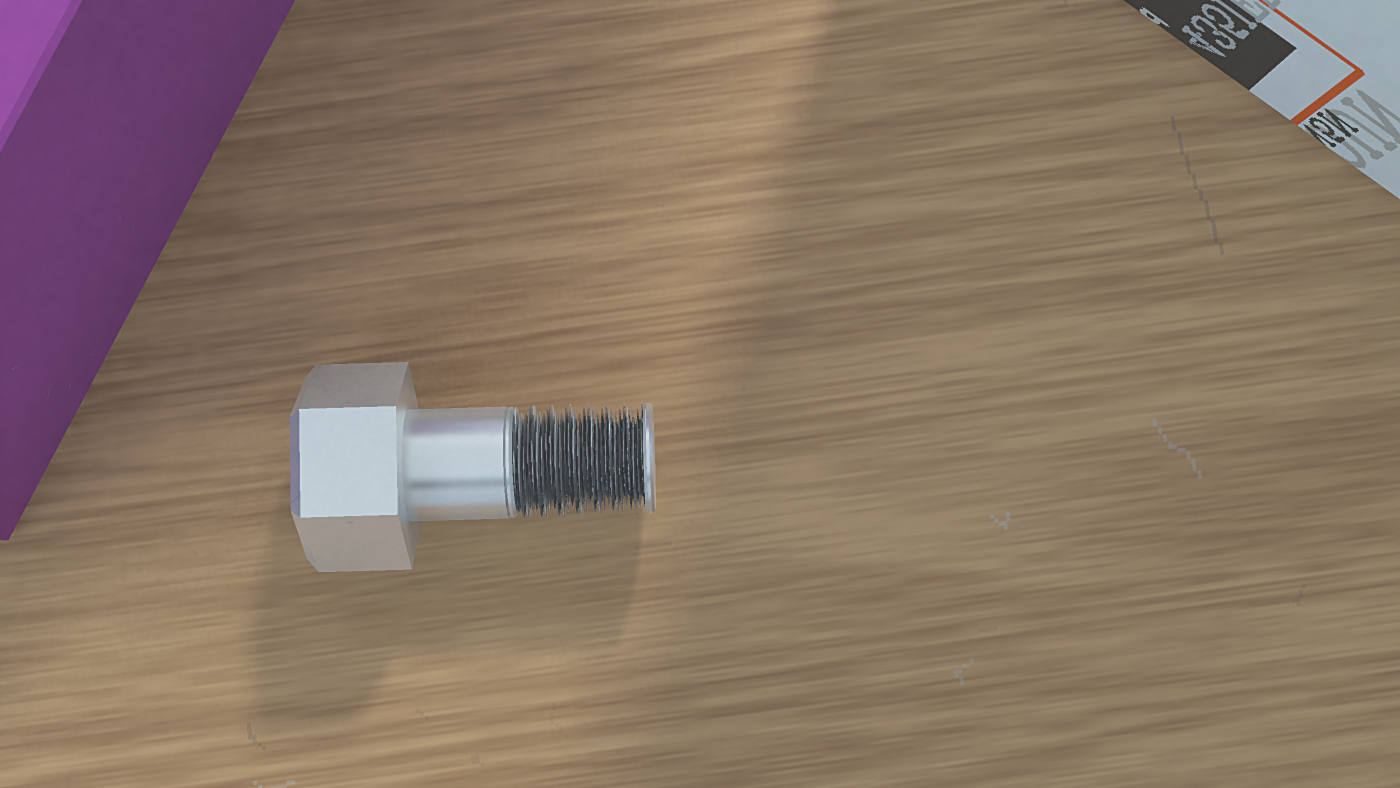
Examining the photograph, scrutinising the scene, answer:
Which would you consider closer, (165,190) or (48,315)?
(48,315)

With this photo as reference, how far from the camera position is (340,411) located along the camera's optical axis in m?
0.272

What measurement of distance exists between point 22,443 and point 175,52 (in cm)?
5.9

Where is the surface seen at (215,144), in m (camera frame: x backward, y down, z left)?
(-0.299, -0.036, 0.071)

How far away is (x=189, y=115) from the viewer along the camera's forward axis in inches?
11.12

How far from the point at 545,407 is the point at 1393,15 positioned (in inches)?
4.98

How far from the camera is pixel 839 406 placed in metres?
0.298

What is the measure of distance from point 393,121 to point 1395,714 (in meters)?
0.168

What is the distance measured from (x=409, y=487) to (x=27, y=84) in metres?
0.076

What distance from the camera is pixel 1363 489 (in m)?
0.296

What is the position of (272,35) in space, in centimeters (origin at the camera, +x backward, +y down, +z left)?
(-30.0, -5.2, 6.2)

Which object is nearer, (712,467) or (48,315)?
(48,315)

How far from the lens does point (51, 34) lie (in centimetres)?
23.0

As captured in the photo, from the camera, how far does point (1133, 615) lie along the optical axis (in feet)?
0.967

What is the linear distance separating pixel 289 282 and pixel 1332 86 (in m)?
0.150

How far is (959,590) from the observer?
0.968 feet

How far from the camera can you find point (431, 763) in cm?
29.3

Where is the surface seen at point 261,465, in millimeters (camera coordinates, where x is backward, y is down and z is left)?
(-297, 10, 63)

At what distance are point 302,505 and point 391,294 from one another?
41 mm

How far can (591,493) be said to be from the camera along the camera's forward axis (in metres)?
0.282
